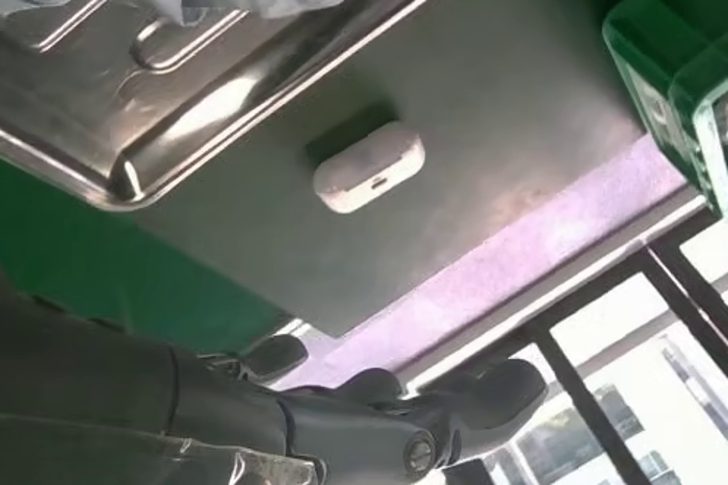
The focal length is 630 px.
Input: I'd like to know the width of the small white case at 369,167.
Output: Roughly 4.2cm
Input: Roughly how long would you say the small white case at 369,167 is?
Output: Roughly 8.6cm
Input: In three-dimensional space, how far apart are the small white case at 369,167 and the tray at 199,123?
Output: Roughly 18.2cm
